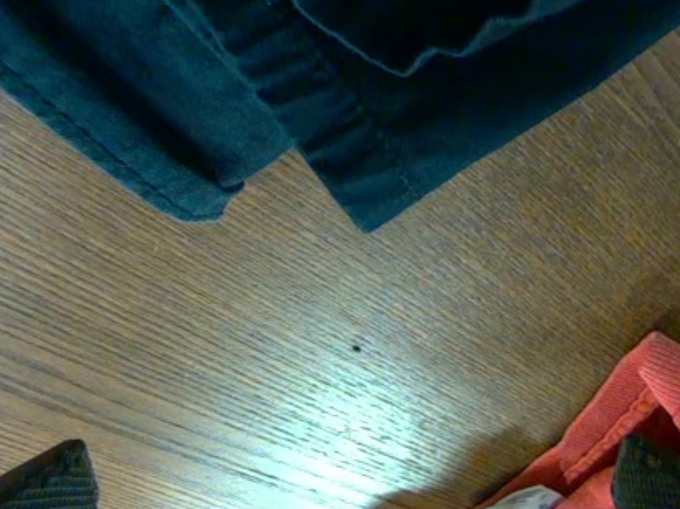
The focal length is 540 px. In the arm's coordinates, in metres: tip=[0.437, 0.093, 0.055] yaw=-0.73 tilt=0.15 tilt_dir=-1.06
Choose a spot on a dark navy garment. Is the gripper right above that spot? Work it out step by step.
Dark navy garment: at (374, 93)
Spot straight below the gripper: (323, 288)
Offset right in the image ≈ 0.005 m
Offset up in the image ≈ 0.060 m
Image right, in the arm's axes = (cos(yaw), sin(yaw)) = (cos(-0.73), sin(-0.73)) = (0.745, -0.667)
Image up, in the arm's axes = (-sin(yaw), cos(yaw)) = (0.667, 0.745)
Move = offset right × image right + offset up × image up = 0.005 × (0.745, -0.667) + 0.060 × (0.667, 0.745) = (0.044, 0.041) m
Target = tip + move = (0.437, 0.093) + (0.044, 0.041) = (0.481, 0.134) m
Length of the move = √(0.044² + 0.041²) = 0.060 m
Lined up (within 0.02 m)? 0.060 ≥ 0.02, so no
